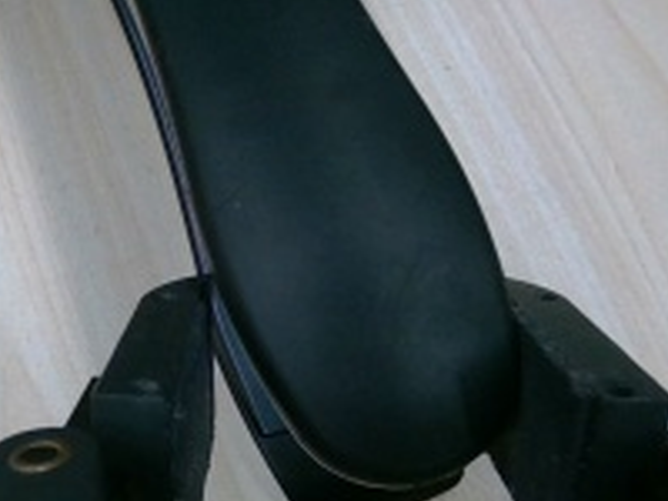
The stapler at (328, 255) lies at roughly nine centimetres from the camera.
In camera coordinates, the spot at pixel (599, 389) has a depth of seven centimetres.
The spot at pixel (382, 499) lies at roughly sixteen centimetres from the camera.
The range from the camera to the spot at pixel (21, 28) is twenty centimetres.
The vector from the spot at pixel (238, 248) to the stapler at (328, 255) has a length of one centimetre.
